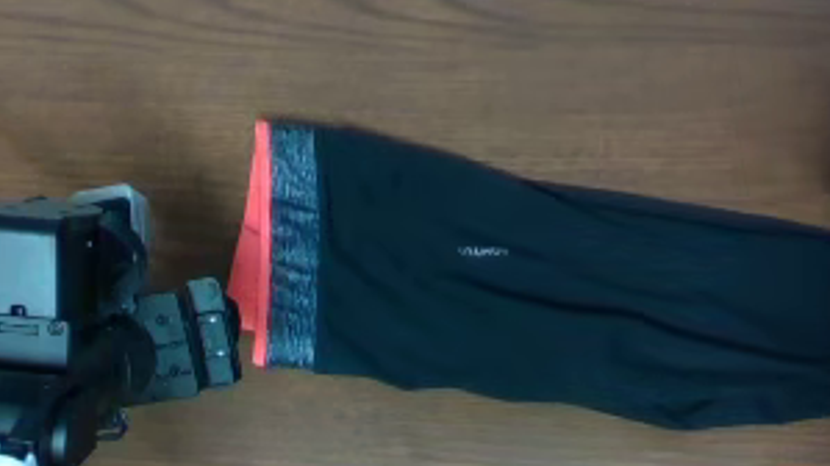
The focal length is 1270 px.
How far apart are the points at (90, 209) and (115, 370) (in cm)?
9.6
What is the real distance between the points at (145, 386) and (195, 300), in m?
0.059
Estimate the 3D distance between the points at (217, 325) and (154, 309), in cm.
4.0
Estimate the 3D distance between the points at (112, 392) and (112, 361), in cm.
1.7
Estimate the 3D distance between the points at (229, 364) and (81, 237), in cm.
14.9
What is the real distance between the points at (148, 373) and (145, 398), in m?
0.019
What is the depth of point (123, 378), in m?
0.708
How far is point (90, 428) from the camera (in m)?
0.632
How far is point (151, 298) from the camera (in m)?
0.740
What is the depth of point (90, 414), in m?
0.629
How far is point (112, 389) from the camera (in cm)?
69.8
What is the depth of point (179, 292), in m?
0.741
